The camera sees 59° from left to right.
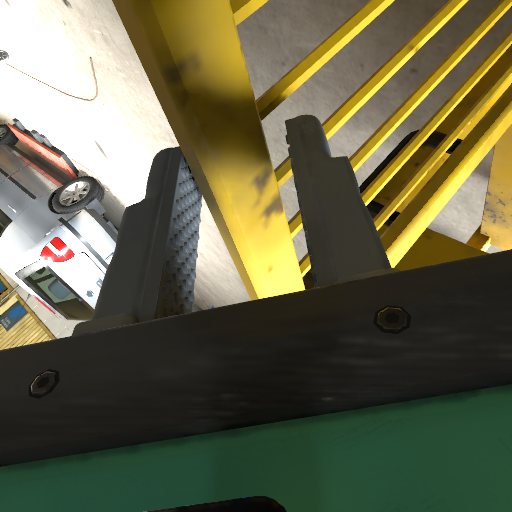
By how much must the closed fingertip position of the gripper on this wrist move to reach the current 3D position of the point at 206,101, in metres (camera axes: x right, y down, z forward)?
(-0.008, -0.007, -0.034)

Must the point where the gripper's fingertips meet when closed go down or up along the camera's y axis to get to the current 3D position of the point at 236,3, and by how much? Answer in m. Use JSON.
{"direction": "up", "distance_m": 0.031}

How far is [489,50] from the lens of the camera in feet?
3.55

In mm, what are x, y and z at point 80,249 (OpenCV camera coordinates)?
(-1935, -72, 5008)

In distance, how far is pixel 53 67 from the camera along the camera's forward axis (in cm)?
345.8

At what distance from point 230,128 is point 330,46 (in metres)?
0.05

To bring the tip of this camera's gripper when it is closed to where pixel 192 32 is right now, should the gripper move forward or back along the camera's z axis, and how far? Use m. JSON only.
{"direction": "back", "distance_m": 0.047}

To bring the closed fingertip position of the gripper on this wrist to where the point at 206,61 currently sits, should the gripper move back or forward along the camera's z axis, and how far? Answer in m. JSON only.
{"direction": "back", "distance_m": 0.040}

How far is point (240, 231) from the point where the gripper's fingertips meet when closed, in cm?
2.4

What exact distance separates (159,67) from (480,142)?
27.5cm

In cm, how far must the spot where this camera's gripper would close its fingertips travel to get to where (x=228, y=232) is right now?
2.5

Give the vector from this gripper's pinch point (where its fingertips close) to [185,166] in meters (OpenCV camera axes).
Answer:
(-0.017, 0.004, -0.008)

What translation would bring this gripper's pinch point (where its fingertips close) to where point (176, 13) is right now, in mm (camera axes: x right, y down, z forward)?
(-12, -20, -52)

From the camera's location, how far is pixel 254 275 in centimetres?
17.4

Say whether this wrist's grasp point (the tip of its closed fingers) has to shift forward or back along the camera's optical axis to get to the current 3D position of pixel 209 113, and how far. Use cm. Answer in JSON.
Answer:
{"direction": "back", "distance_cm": 3.2}

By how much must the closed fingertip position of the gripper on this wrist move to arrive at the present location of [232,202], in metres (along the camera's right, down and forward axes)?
(-0.002, 0.015, -0.008)

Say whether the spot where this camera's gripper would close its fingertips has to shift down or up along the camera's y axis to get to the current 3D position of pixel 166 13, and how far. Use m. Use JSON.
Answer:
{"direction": "up", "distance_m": 0.019}

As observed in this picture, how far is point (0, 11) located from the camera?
3.38 meters

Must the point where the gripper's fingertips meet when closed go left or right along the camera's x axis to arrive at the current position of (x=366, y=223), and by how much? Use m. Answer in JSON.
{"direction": "right", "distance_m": 0.028}
